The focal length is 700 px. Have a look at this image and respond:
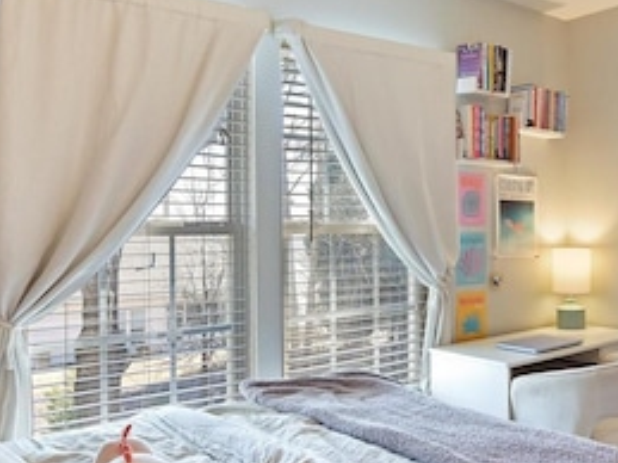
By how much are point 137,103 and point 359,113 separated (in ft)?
2.96

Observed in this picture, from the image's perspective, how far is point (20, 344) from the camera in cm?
238

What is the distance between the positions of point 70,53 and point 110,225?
56cm

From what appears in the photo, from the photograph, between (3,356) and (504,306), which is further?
(504,306)

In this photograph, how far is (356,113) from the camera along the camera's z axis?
2.97 m

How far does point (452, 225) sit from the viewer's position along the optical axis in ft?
10.5

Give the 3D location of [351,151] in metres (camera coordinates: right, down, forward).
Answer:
(0.19, -0.33, 2.97)

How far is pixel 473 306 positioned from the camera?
339 centimetres

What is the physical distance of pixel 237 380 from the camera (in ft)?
9.45

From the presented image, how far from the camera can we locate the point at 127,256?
267 centimetres

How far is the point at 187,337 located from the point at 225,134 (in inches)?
31.3

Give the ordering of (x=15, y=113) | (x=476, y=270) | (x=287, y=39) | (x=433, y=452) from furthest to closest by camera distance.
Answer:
(x=476, y=270), (x=287, y=39), (x=15, y=113), (x=433, y=452)

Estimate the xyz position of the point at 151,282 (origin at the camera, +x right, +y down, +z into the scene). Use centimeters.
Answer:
(-55, 19, 271)

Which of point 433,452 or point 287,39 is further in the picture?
point 287,39

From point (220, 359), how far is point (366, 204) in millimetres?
876

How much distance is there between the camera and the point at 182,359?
2.76 metres

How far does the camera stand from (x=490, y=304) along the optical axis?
3.47 meters

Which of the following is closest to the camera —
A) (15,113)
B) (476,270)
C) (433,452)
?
(433,452)

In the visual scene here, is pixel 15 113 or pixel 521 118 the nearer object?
pixel 15 113

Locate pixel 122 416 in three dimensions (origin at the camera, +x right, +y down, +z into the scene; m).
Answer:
(-0.62, 0.65, 2.62)

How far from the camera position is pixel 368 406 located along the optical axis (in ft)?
7.34

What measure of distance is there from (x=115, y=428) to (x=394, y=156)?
154 centimetres

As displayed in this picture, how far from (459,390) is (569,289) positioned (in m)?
0.96
